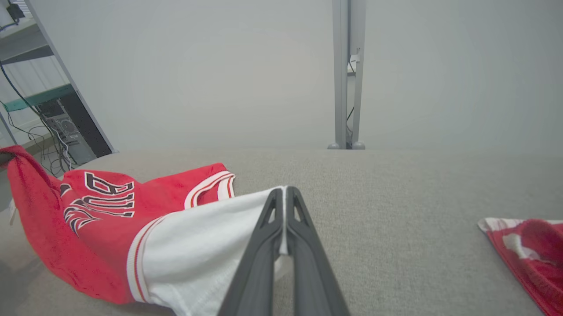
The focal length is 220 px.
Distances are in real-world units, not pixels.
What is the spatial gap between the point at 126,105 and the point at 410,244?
0.994 meters

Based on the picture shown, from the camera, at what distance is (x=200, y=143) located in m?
0.832

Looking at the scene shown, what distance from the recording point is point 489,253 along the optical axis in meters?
0.188

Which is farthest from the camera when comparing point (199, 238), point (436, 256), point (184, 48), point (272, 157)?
point (184, 48)

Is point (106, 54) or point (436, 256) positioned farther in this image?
point (106, 54)

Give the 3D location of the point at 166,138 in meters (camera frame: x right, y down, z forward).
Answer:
(-0.458, -0.146, 0.863)

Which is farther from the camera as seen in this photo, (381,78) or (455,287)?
(381,78)

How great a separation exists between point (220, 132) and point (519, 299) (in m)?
0.784

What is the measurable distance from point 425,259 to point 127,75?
3.139ft

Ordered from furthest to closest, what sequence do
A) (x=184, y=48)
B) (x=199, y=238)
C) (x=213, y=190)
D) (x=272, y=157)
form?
(x=184, y=48) → (x=272, y=157) → (x=213, y=190) → (x=199, y=238)

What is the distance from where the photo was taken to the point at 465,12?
437 millimetres

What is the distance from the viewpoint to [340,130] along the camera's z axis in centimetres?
67.3

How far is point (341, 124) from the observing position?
26.08 inches

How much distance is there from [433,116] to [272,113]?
0.456 metres

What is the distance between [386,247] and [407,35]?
52.4cm

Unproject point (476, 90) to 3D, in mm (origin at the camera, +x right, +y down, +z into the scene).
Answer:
(476, -208, 510)

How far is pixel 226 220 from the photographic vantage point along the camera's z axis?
0.131m

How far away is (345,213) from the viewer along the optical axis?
0.252m

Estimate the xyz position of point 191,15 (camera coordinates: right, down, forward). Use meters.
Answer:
(-0.247, -0.441, 0.586)

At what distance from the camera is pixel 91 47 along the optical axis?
70.8 cm

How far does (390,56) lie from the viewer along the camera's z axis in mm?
526

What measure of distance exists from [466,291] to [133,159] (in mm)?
612

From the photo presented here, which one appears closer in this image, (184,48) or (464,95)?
(464,95)
